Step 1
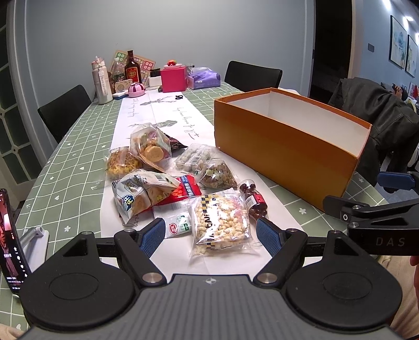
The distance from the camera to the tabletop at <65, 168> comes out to forty-one centimetres.
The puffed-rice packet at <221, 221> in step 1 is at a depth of twenty-five centimetres.
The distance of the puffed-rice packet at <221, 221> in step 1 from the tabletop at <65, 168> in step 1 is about forty-three centimetres.
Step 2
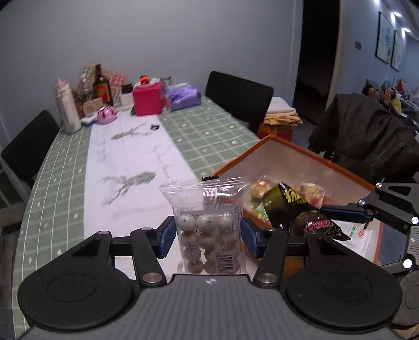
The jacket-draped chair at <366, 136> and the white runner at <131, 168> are eighty-one centimetres apart.
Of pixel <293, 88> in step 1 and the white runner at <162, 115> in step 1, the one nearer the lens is the white runner at <162, 115> in step 1.
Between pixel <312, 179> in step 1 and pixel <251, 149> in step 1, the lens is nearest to pixel <312, 179> in step 1.
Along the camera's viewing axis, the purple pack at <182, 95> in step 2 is seventy-eight centimetres out.
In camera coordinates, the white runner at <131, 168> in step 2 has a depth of fifty-one centimetres.
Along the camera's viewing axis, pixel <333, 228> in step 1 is twenty-five centimetres out.
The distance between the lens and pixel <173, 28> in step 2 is eighty-one centimetres.
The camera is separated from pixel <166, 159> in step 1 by thirty-eight centimetres.
